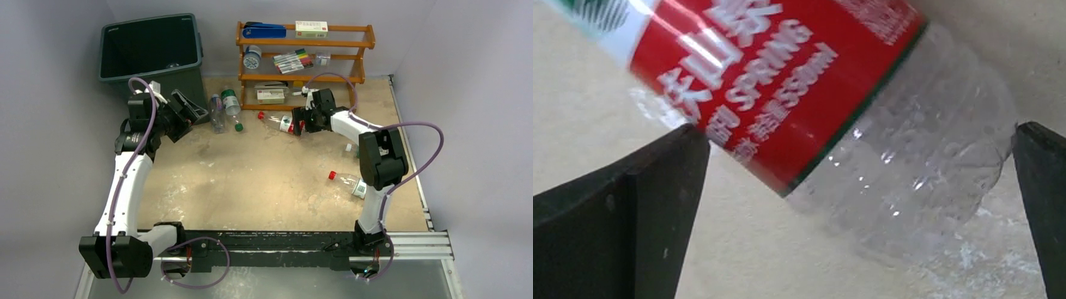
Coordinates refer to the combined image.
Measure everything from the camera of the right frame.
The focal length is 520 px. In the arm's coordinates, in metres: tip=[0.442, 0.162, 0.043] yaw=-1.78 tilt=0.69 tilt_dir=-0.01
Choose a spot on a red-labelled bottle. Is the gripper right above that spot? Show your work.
Red-labelled bottle: at (743, 47)
Spot straight below the gripper: (859, 132)
Offset right in the image: about -0.019 m
Offset up in the image: about 0.031 m
Image right, in the arm's axes = (cos(yaw), sin(yaw)) = (cos(-1.78), sin(-1.78)) = (-0.208, -0.978)
Image up, in the arm's axes = (-sin(yaw), cos(yaw)) = (0.978, -0.208)
Move = offset right * image right + offset up * image up = -0.019 * (-0.208, -0.978) + 0.031 * (0.978, -0.208) = (0.034, 0.012) m
Goal = tip + move = (0.442, 0.162) + (0.034, 0.012) = (0.476, 0.174) m
Length of the move = sqrt(0.034^2 + 0.012^2) = 0.036 m
Lined up (within 0.02 m)? 0.036 >= 0.02, so no
